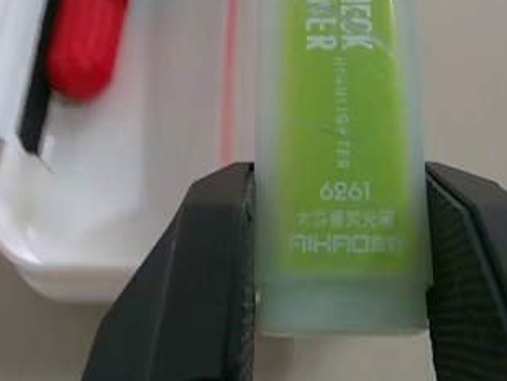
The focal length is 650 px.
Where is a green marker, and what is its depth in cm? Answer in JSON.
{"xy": [343, 224], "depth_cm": 8.7}
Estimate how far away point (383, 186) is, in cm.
8.8
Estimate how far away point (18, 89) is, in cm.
14.4
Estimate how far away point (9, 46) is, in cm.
14.8
